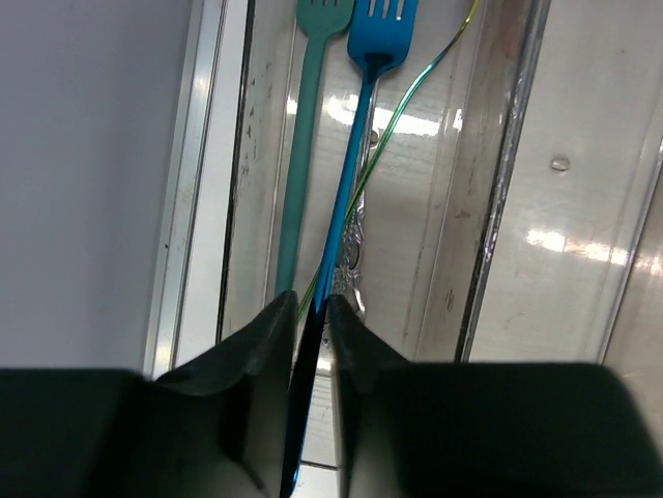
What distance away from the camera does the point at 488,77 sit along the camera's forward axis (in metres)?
0.16

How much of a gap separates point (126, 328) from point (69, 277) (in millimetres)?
50

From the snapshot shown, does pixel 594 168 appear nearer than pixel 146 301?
Yes

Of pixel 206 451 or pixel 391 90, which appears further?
pixel 391 90

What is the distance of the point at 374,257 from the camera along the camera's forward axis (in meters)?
0.18

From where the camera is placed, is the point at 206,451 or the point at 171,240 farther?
the point at 171,240

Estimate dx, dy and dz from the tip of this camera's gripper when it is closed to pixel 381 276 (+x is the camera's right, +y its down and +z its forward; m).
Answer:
(0.030, -0.008, 0.032)

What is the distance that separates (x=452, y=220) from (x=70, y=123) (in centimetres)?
14.8

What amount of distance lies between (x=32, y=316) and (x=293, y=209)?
0.10 m

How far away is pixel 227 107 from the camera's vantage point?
0.574 feet

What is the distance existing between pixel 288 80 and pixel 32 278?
120mm

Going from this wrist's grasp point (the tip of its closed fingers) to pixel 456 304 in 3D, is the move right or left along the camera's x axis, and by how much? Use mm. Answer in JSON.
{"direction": "right", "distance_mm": 63}

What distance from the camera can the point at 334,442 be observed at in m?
0.20

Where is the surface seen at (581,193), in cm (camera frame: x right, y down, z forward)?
(10.6, -2.6, 16.8)

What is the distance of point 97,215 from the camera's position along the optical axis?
15.8 cm

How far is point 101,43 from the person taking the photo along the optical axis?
0.455 ft

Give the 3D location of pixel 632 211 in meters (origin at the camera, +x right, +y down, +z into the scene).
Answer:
(0.127, -0.019, 0.167)

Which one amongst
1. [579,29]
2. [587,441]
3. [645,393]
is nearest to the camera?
[587,441]

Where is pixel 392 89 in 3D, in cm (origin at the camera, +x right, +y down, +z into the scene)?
(2.7, -6.9, 16.7)

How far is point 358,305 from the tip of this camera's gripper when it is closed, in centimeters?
4.1

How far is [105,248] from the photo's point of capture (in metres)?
0.17

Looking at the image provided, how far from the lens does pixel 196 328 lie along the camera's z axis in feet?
0.65

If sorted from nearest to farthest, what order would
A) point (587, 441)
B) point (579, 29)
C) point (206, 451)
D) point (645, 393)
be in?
1. point (587, 441)
2. point (206, 451)
3. point (579, 29)
4. point (645, 393)

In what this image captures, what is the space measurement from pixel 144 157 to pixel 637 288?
8.71 inches

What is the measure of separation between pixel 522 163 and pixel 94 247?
0.583 ft

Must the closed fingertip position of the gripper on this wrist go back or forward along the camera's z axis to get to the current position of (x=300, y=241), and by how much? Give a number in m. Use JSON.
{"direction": "forward", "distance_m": 0.032}

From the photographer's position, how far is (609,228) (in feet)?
0.55
